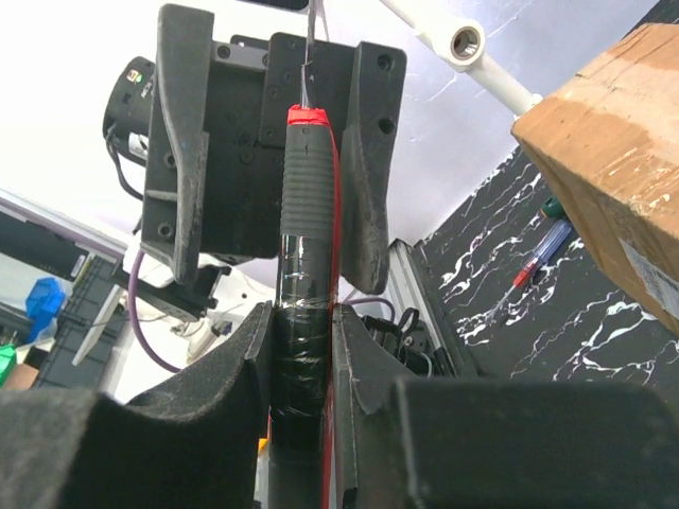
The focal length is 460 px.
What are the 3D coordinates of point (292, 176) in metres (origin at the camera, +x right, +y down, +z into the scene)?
(-0.015, -0.024, 0.143)

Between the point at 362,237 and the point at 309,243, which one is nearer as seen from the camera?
the point at 309,243

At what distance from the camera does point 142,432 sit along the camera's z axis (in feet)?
0.143

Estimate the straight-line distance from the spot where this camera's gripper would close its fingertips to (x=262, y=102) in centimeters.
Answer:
10.5

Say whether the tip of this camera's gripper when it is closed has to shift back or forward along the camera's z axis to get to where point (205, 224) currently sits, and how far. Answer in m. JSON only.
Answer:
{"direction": "forward", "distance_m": 0.057}

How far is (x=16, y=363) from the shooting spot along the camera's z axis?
3.144 meters

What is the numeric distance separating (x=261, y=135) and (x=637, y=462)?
0.193 metres

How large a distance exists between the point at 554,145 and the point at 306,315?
29.8 centimetres

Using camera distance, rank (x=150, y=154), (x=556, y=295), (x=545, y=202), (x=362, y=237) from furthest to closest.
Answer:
(x=545, y=202) → (x=556, y=295) → (x=150, y=154) → (x=362, y=237)

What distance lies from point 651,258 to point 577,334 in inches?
9.19

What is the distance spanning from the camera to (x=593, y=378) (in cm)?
47.9

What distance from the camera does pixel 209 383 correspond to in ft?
0.268

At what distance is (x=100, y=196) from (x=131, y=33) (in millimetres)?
291

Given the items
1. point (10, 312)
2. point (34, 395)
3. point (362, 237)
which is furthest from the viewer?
point (10, 312)

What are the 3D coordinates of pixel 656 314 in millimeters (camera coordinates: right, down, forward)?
(299, 57, 437)

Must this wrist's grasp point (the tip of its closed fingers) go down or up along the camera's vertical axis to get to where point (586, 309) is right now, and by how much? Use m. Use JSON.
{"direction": "down", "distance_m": 0.043}

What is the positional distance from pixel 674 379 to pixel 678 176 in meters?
0.247

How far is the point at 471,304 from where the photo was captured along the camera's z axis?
2.212 feet

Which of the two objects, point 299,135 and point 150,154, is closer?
point 299,135

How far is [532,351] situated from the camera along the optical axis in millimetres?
554

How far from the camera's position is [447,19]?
0.408 meters

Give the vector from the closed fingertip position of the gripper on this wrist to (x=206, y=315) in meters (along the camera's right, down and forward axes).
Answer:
(-0.153, 0.056, 0.414)

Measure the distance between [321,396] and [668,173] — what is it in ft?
0.834

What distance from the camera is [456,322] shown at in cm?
68.4

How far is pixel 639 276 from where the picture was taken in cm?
37.3

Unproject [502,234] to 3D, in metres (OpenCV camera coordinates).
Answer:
(0.243, -0.029, 0.692)
